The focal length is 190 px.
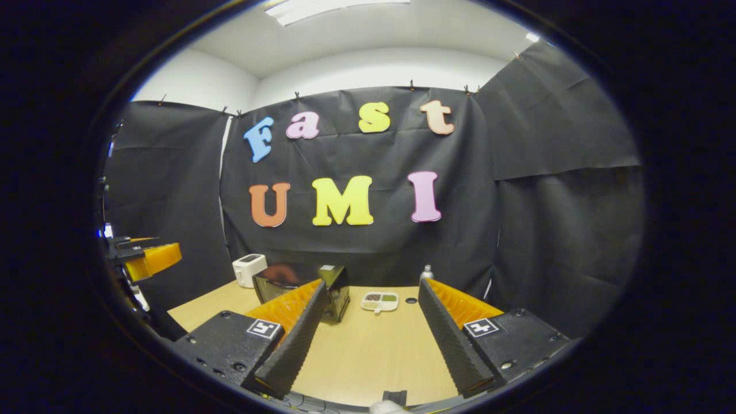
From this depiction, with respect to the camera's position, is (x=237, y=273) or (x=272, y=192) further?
(x=272, y=192)

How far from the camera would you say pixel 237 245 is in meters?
1.025

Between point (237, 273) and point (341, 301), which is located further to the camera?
point (237, 273)

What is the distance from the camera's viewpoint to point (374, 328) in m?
0.532

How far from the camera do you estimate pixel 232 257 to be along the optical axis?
1.002m

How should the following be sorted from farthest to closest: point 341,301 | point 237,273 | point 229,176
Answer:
point 229,176 > point 237,273 > point 341,301

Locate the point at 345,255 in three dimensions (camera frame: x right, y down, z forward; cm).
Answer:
(-13.1, 27.8, 97.8)

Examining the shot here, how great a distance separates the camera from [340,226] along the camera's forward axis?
0.994 metres

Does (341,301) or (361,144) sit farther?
(361,144)

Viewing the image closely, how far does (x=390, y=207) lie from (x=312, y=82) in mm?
1308

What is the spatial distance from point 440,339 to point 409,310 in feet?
2.222

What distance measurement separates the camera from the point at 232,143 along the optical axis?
0.962 metres

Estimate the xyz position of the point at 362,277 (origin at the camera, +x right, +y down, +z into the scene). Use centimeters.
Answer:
(-4.0, 42.0, 96.4)

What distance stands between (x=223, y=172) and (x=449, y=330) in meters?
1.403

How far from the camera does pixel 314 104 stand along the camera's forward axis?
104.6cm

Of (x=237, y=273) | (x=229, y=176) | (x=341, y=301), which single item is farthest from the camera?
(x=229, y=176)

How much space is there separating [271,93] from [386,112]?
1018 mm

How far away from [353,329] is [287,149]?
1.163 metres

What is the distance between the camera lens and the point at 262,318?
7.6 cm

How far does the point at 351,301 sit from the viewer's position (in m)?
0.744

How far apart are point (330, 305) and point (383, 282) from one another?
1.532 ft

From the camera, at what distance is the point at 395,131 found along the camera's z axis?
99.3 centimetres

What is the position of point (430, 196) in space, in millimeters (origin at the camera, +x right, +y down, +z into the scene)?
(319, -84, 920)
